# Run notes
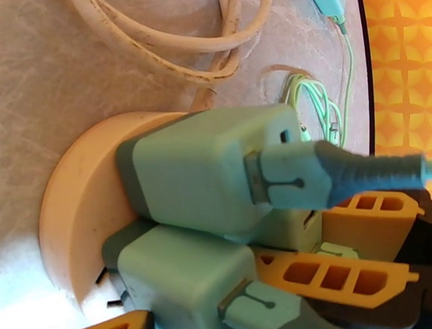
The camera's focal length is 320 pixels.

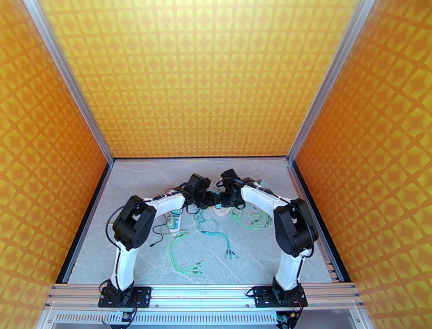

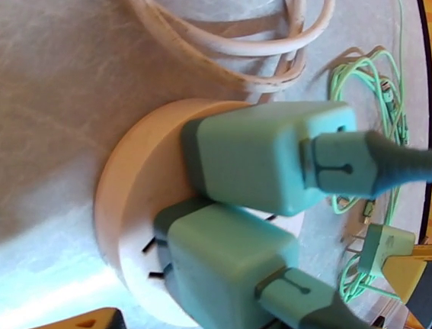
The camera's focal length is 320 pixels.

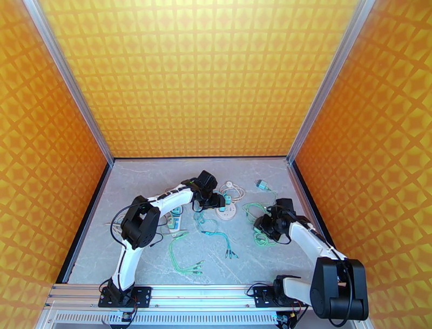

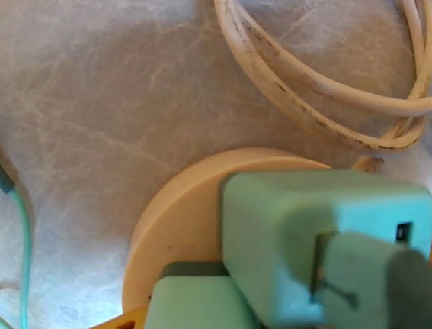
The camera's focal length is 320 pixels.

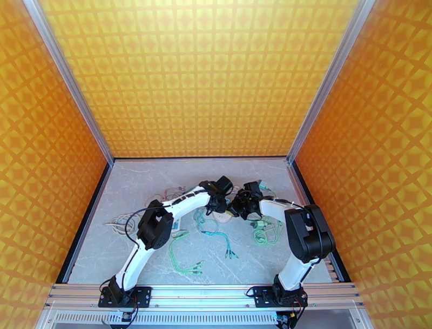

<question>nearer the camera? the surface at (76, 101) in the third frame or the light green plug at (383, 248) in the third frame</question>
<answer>the surface at (76, 101) in the third frame</answer>
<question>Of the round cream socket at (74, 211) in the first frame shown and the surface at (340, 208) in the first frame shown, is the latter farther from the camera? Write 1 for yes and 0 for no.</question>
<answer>1</answer>
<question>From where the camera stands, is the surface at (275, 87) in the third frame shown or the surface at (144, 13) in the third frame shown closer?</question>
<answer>the surface at (144, 13) in the third frame shown</answer>
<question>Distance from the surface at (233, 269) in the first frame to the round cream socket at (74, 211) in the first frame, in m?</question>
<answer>0.052 m</answer>
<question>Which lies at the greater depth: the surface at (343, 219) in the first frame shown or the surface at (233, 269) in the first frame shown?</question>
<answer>the surface at (343, 219) in the first frame shown</answer>
